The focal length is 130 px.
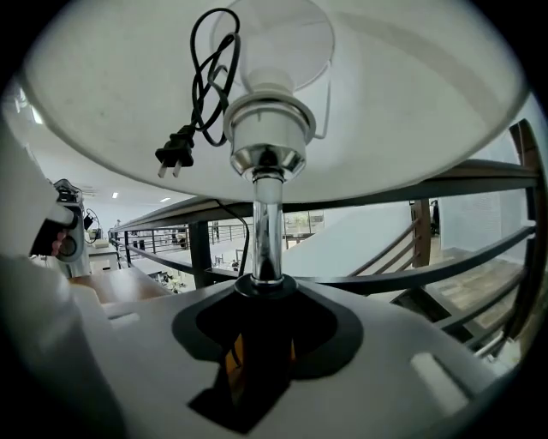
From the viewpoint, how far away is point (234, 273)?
1.087ft

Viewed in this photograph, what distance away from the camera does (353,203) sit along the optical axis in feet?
0.711

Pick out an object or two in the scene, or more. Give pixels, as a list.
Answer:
- lamp (267, 214)
- bundled cord (206, 94)

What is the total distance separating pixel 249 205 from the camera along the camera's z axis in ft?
0.906
